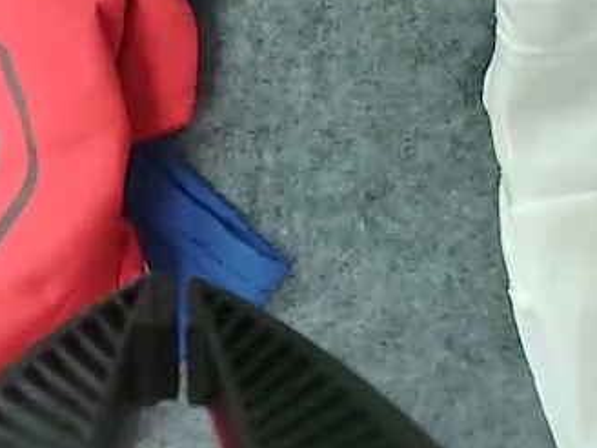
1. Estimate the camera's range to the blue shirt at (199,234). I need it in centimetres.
The depth is 28.9 cm.
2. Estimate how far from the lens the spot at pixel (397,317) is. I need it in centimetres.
28.9 cm.
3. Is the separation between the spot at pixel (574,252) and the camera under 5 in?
Nope.
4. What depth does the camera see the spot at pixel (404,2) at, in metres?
I'd estimate 0.288 m.
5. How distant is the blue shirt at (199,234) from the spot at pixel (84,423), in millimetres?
About 194 mm.
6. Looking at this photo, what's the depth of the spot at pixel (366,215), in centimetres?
It's about 29.0 cm away.
